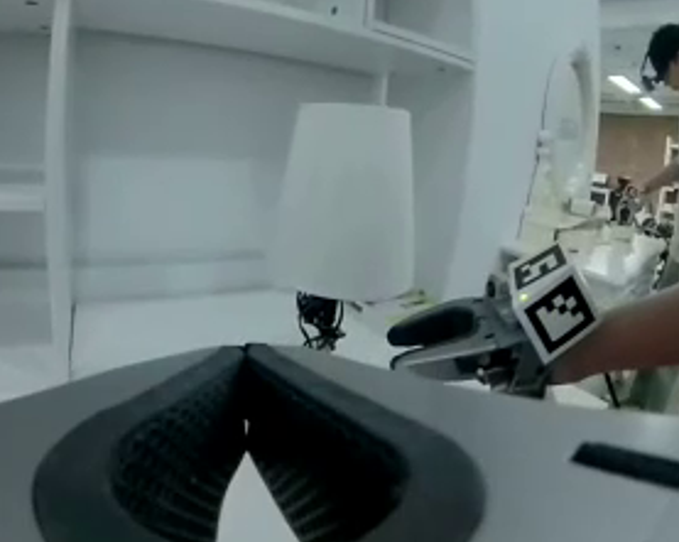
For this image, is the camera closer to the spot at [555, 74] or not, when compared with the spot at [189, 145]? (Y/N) N.
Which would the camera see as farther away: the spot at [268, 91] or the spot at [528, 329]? The spot at [268, 91].
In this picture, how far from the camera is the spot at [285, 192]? 35.7 centimetres.
